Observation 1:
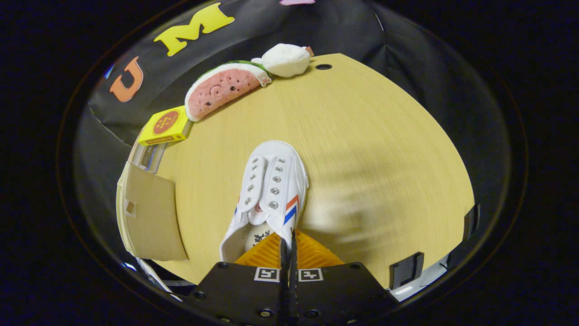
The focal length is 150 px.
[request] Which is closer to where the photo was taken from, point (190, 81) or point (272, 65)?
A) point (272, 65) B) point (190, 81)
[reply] A
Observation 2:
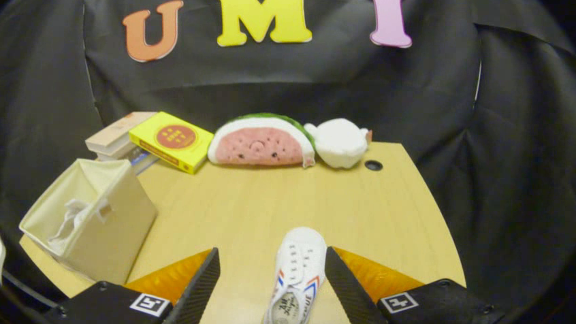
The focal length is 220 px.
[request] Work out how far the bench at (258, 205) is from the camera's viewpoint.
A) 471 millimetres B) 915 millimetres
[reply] A
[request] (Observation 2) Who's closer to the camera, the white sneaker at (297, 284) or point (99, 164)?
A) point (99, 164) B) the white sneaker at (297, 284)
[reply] B
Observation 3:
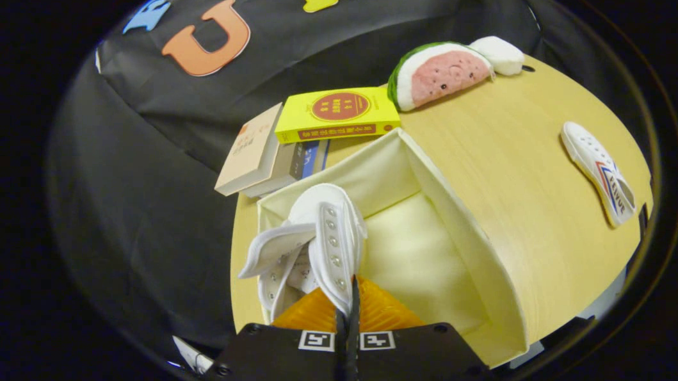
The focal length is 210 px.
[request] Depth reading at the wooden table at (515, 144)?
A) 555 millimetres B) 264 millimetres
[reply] B
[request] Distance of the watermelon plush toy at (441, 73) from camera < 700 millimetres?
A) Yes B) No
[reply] A
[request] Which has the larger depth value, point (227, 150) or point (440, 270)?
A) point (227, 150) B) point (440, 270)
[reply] A
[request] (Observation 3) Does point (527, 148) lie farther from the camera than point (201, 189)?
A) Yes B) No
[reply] B
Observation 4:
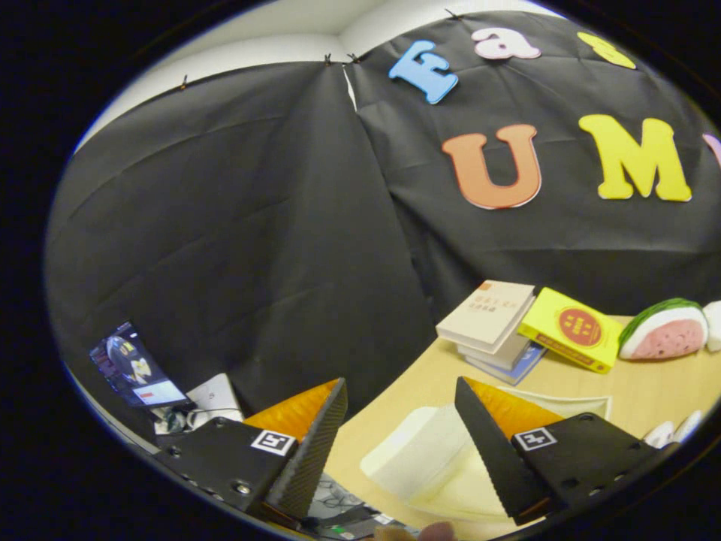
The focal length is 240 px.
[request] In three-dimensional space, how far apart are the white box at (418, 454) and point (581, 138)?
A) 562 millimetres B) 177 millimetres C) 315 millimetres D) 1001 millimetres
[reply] D
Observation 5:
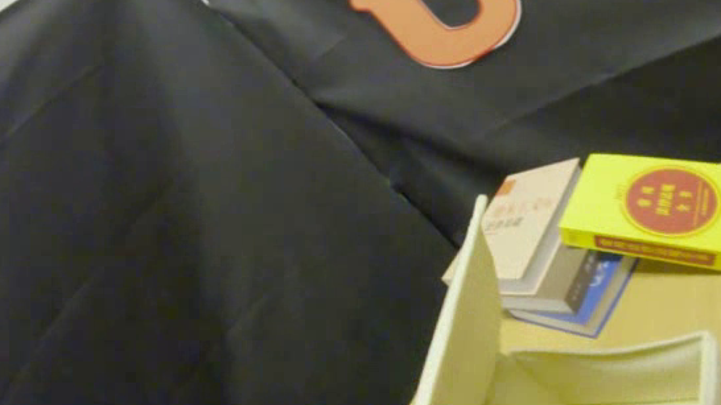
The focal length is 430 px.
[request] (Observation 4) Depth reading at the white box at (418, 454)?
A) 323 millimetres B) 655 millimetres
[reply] A
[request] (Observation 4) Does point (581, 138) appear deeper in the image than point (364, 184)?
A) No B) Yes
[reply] A
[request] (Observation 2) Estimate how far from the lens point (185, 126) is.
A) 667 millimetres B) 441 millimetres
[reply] A
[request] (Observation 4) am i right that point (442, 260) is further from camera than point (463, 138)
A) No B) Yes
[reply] B
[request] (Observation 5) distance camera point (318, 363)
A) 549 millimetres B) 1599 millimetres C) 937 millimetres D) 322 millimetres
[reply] C
